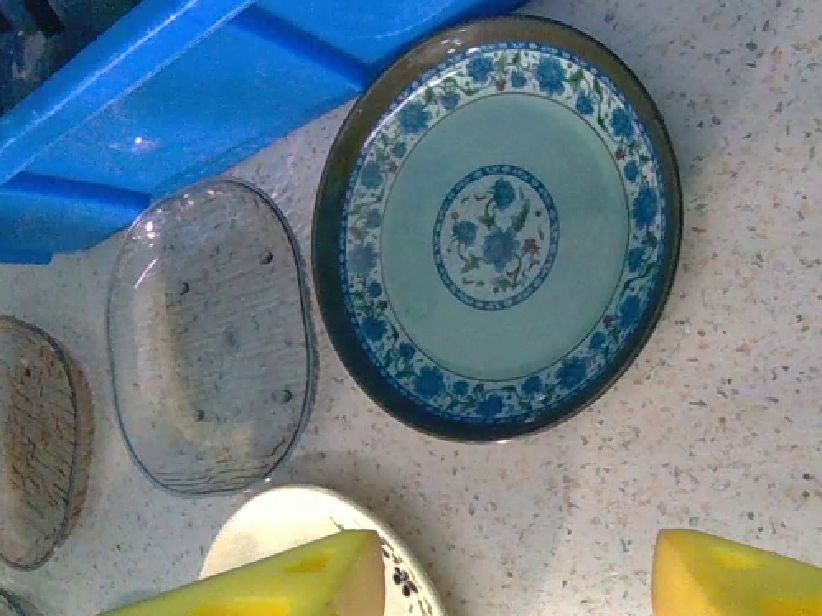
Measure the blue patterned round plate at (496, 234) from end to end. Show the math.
Physical size ≈ 14.7 cm
Opposite edges: (497, 18), (497, 438)
Size in pixels = 438 - 18 = 420 px
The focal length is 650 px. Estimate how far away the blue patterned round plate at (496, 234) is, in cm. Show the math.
Distance from the camera = focal length * physical size / size in pixels = 650 * 14.7 / 420 = 22.8 cm
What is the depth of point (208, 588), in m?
0.072
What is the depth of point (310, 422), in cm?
28.9
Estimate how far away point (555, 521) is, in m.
0.231
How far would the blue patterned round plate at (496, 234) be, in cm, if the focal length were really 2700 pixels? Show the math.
Distance from the camera = focal length * physical size / size in pixels = 2700 * 14.7 / 420 = 94.5 cm
